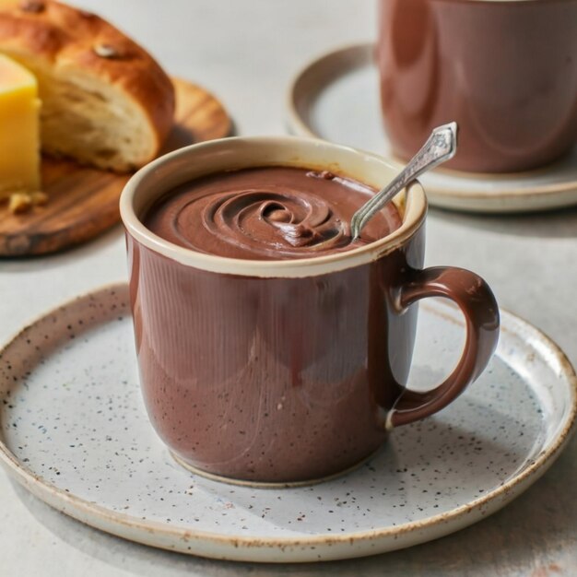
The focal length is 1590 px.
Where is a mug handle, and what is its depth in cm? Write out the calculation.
Position in the image: (476, 336)
Edges: (428, 416), (466, 270)
Size in the image = sqrt((466 - 428)^2 + (416 - 270)^2) = 151 px
True size ≈ 4.3 cm
Depth = focal length * true size / size in the image = 1590 * 4.3 / 151 = 45.3 cm
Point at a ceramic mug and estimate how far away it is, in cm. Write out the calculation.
Position in the image: (287, 328)
Edges: (132, 298), (483, 367)
Size in the image = sqrt((483 - 132)^2 + (367 - 298)^2) = 358 px
True size ≈ 10.4 cm
Depth = focal length * true size / size in the image = 1590 * 10.4 / 358 = 46.2 cm
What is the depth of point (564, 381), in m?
0.51
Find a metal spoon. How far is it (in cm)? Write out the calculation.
Position in the image: (409, 173)
Edges: (350, 229), (456, 129)
Size in the image = sqrt((456 - 350)^2 + (229 - 129)^2) = 146 px
True size ≈ 4.3 cm
Depth = focal length * true size / size in the image = 1590 * 4.3 / 146 = 46.8 cm
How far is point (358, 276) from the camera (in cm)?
44.6
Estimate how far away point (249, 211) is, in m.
0.48
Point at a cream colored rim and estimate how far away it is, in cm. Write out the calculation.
Position in the image: (266, 156)
Edges: (123, 192), (424, 203)
Size in the image = sqrt((424 - 123)^2 + (203 - 192)^2) = 301 px
True size ≈ 9.4 cm
Depth = focal length * true size / size in the image = 1590 * 9.4 / 301 = 49.7 cm
